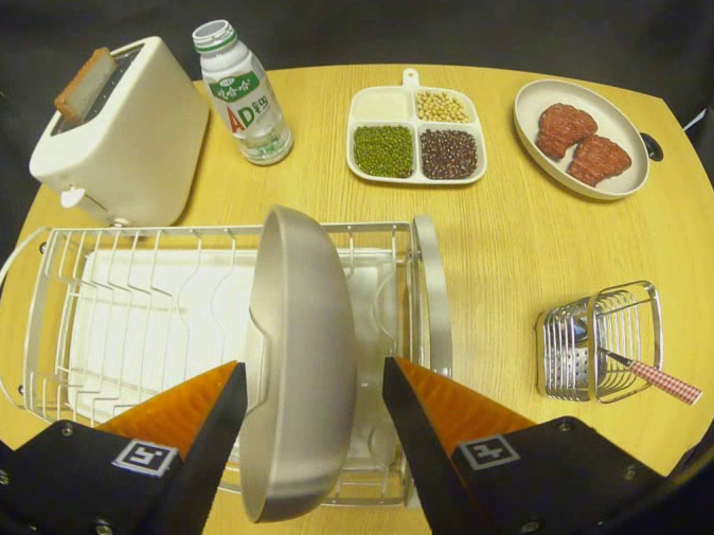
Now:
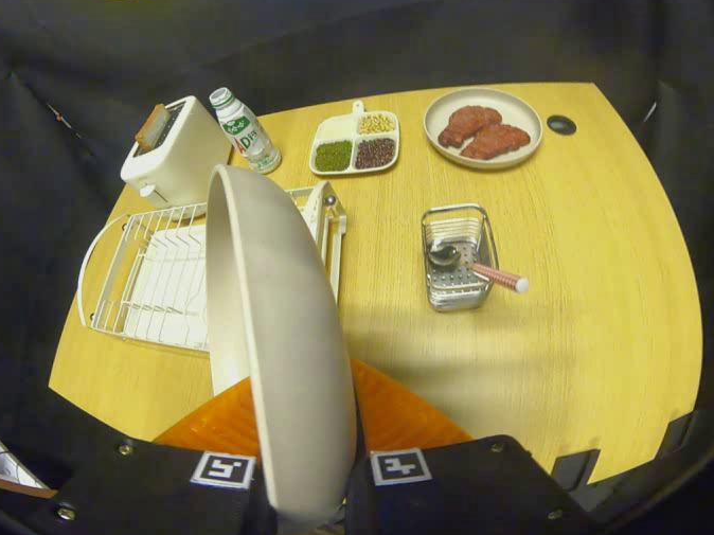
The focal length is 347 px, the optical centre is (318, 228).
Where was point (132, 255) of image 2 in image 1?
[61, 294]
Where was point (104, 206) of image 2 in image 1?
[33, 187]
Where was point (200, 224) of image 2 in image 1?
[169, 249]
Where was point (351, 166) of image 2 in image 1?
[417, 172]
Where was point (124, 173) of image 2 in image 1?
[35, 165]
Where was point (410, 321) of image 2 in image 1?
hidden
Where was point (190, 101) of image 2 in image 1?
[151, 44]
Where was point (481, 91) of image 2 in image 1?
[570, 87]
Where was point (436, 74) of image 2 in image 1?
[500, 52]
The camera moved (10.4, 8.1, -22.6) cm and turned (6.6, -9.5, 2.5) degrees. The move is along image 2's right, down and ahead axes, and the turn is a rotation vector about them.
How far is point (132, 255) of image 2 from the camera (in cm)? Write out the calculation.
In image 1: (61, 294)
Lens distortion: too large to triangulate
Depth by eye ≈ 61.6 cm
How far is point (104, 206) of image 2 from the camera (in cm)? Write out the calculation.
In image 1: (33, 187)
Lens distortion: too large to triangulate
Depth by eye ≈ 102.6 cm
